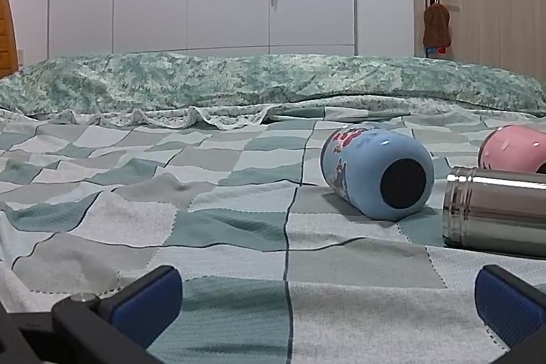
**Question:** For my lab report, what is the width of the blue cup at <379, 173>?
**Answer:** 78 mm

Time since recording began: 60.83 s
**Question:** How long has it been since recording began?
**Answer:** 60.83 s

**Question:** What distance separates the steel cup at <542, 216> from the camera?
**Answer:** 296 mm

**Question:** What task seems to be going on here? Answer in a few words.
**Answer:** Picking up cups from a bed

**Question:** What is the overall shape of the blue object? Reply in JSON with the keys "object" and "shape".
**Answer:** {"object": "blue object", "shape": "cylinder"}

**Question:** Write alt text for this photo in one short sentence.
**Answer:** Three cups lie on a checked bedspread in front of a robot gripper.

